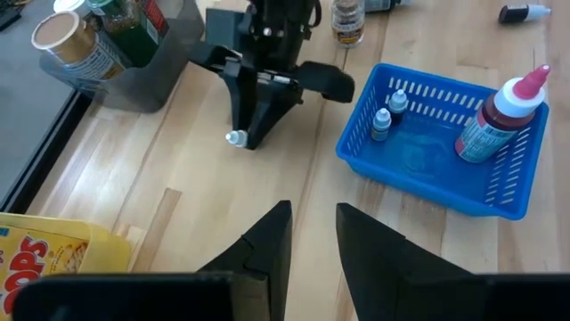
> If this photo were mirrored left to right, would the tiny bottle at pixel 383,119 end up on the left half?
yes
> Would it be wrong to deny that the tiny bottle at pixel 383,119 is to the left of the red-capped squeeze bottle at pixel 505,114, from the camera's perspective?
yes
